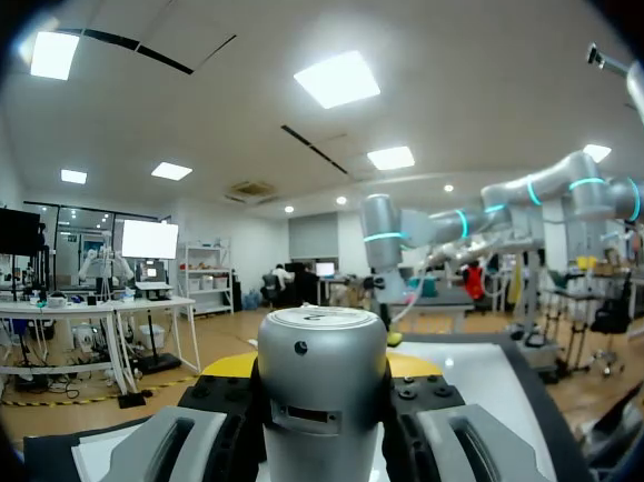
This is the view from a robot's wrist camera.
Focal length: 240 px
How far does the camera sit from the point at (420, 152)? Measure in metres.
About 3.064 metres

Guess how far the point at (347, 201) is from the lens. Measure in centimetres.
About 521.4 centimetres

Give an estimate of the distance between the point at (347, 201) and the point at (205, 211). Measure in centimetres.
About 323.5 centimetres

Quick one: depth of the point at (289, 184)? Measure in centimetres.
About 440.2 centimetres

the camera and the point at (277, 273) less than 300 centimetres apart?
No

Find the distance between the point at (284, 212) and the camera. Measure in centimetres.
About 589.1 centimetres

